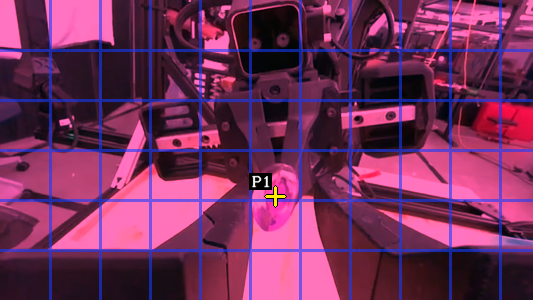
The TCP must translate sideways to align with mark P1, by 7 millimeters left.
